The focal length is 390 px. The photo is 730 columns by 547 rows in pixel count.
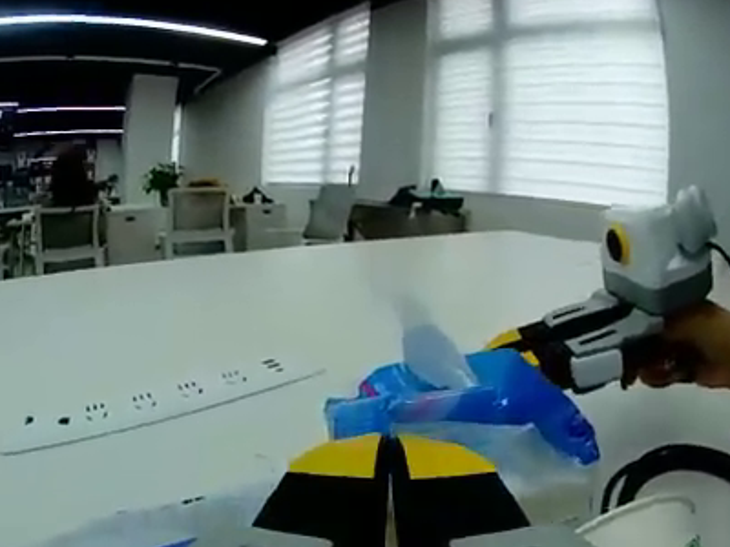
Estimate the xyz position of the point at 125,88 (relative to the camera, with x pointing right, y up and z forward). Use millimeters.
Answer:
(-3519, 2564, 4299)

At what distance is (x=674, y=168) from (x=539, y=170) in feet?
2.777

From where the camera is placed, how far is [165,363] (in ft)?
1.101

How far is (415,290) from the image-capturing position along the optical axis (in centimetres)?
63.9

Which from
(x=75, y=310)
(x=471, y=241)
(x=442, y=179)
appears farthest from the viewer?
(x=442, y=179)

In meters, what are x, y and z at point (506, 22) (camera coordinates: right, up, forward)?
(0.926, 1.700, 2.088)

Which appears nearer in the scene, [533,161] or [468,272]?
[468,272]

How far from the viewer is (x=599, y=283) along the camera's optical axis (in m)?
0.722

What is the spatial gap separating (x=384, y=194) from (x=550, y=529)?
3038 millimetres

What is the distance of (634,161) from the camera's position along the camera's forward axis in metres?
1.682

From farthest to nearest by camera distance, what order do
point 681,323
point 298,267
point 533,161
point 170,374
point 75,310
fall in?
point 533,161
point 298,267
point 75,310
point 170,374
point 681,323

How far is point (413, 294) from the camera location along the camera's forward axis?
2.030 feet

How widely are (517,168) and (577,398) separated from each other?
221.5cm

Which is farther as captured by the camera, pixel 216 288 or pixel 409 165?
pixel 409 165

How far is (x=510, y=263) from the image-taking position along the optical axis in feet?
3.004

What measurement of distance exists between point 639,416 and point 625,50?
7.527ft

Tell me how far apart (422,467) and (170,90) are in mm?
5753

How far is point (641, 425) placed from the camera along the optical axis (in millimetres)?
237

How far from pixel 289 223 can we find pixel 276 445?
348.9 centimetres

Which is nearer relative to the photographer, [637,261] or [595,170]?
[637,261]

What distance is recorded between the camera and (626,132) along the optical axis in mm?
1680

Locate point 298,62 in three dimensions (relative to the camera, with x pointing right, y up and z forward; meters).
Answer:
(-0.777, 2.292, 3.762)

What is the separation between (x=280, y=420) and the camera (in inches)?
10.57
